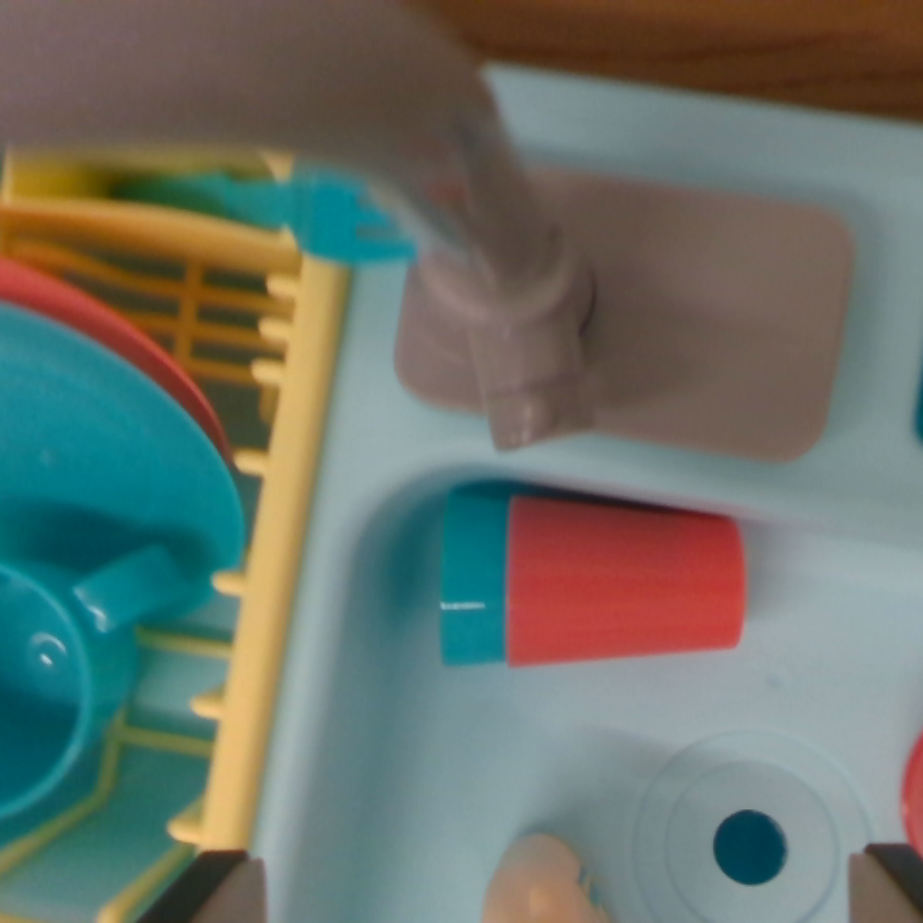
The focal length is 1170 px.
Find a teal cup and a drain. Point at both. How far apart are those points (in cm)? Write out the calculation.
Teal cup: at (24, 683), depth ≈ 29.9 cm
Drain: at (748, 843), depth ≈ 29.5 cm
Difference across the image ≈ 18.6 cm
Depth difference = 29.9 - 29.5 = 0.4 cm
Total distance = √(difference across the image² + depth difference²) = √(18.6² + 0.4²) = 18.6 cm
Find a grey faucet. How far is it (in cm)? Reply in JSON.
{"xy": [504, 289], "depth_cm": 17.7}
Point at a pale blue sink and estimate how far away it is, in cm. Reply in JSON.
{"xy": [379, 770], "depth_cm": 28.8}
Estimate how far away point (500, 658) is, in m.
0.267
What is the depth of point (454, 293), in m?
0.182
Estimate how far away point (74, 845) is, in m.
0.271
